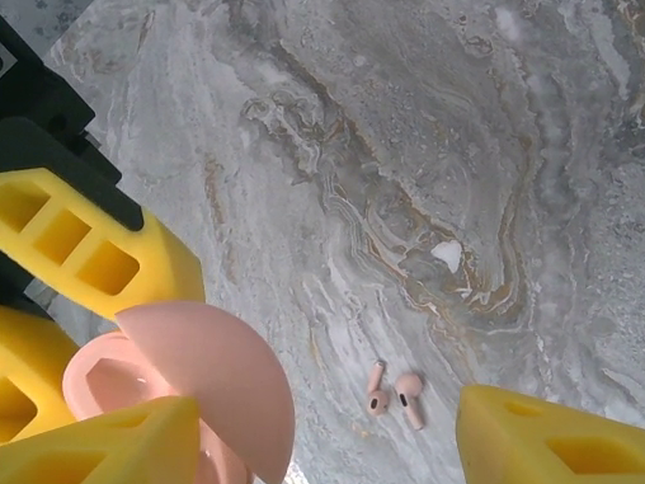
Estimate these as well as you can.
> Please report the distance between the lens and the table at (419, 109). Roughly is fine. Don't use digits.
Thirty-seven centimetres
> The earbuds at (409, 386) — depth? Roughly is fine. Don't use digits.
Thirty-one centimetres
> distance the spot at pixel (563, 357) and the earbuds at (409, 386)
Roughly is fine. Don't use digits.
Nine centimetres
> Check whether the distance from the camera to the spot at pixel (349, 85) is below 60 centimetres. (yes/no)
Yes
> Tell me how far into the scene the spot at pixel (511, 377) sits, measured from the camera. Roughly is fine. Don't use digits.
Twenty-nine centimetres
> What's the camera's distance to the spot at pixel (316, 70)? Roughly is fine. Don't use digits.
Forty-two centimetres
> As seen in the photo, which lies farther from the camera: the spot at pixel (196, 183) or the spot at pixel (14, 400)?
The spot at pixel (196, 183)
> Can you tell how far the spot at pixel (281, 46) is from the camera? Roughly is fine. Don't use digits.
Forty-four centimetres
